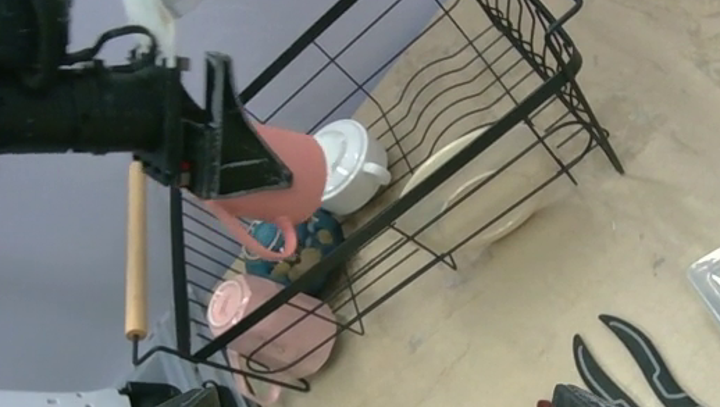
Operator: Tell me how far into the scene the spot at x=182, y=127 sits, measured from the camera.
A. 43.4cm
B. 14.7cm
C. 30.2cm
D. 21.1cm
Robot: A
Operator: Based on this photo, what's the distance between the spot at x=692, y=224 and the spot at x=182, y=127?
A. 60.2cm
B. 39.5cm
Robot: B
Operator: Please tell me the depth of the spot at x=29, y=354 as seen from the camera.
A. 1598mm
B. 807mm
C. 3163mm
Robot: B
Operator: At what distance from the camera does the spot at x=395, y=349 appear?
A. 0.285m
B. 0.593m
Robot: B
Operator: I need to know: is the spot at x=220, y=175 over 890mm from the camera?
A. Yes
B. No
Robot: B
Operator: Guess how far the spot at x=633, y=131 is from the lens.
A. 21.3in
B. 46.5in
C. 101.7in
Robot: A
